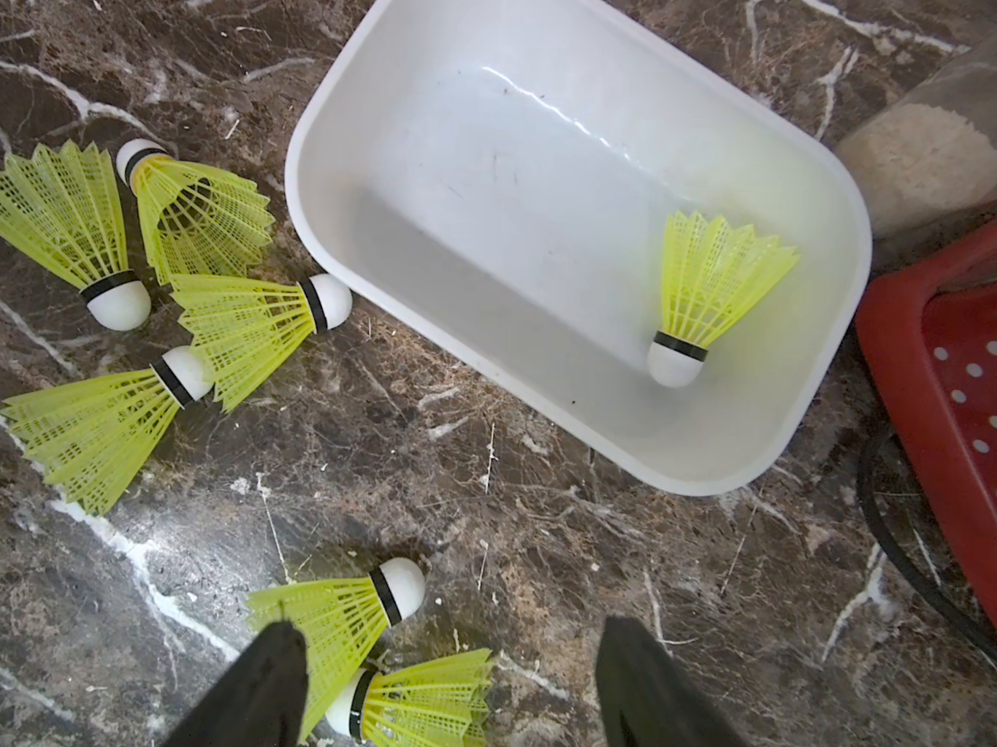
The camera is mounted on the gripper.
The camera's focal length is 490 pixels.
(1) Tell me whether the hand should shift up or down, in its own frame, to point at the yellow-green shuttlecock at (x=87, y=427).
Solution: Down.
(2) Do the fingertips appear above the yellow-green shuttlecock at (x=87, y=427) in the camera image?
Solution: No.
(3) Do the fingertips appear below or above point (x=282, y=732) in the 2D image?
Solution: Above.
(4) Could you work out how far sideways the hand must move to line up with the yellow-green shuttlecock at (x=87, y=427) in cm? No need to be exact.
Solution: Left by 16 cm.
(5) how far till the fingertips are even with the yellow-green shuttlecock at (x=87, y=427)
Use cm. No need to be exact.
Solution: Approx. 12 cm.
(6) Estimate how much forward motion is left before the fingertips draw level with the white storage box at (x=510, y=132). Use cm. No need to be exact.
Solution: Approx. 24 cm.
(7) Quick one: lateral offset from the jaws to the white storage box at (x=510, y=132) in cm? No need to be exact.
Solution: Right by 3 cm.
